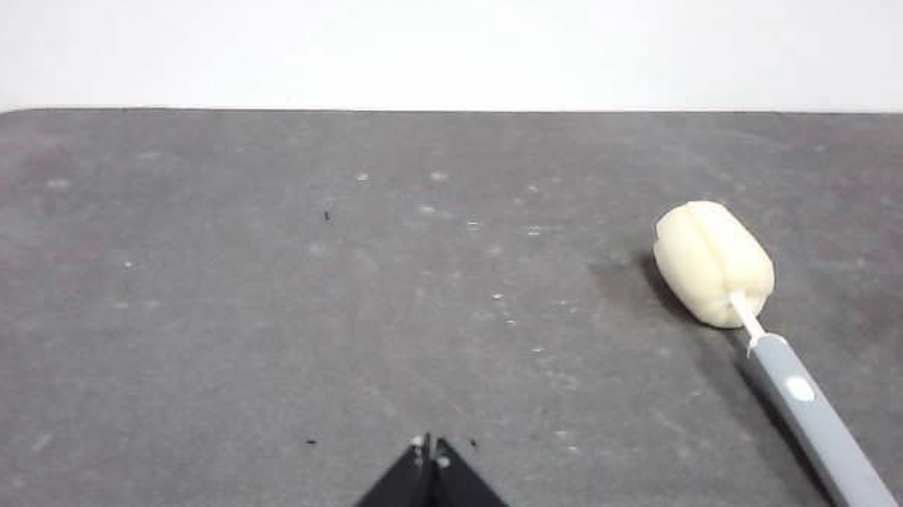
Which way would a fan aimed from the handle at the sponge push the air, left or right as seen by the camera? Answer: Left
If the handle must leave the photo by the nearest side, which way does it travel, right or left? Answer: Right
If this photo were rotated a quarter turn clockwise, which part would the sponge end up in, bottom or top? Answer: Bottom
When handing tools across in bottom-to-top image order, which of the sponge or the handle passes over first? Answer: The handle
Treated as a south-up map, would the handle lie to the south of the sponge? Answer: No
